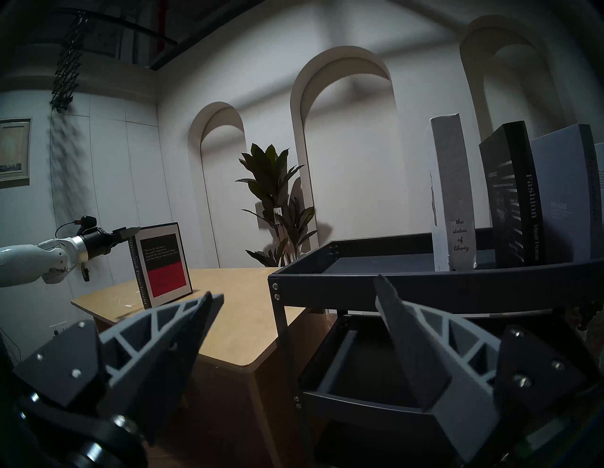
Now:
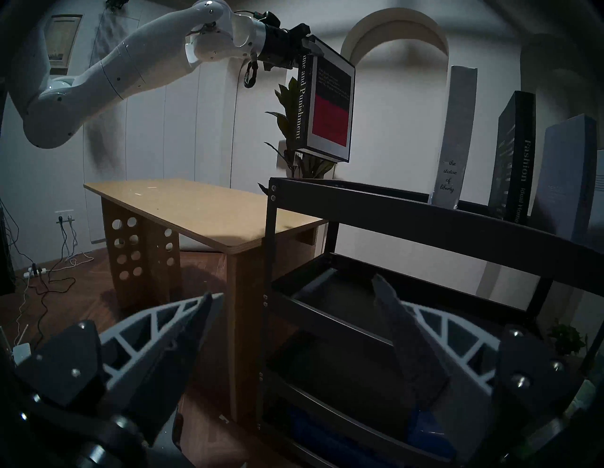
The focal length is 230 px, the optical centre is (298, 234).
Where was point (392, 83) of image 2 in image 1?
[345, 122]
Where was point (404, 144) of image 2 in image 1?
[374, 174]
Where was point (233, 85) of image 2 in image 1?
[198, 161]
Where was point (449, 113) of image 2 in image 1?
[441, 171]
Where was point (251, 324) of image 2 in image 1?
[285, 421]
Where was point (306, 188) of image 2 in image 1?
[311, 280]
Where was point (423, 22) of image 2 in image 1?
[359, 55]
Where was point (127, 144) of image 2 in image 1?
hidden
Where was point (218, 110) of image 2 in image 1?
[189, 188]
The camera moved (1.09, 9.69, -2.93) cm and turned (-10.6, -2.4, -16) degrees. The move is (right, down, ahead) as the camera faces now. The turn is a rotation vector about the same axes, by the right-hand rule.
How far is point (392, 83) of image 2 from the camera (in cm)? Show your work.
In image 1: (345, 122)
Lens distortion: too large to triangulate
Estimated depth ≈ 164.0 cm
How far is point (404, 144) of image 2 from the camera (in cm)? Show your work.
In image 1: (374, 174)
Lens distortion: small
With the camera's turn undone = (374, 174) rotated by (10.6, 2.4, 16) degrees = (411, 152)
Shift in y = 152 - 144 = 8 px, too small to triangulate
Estimated depth ≈ 168.3 cm
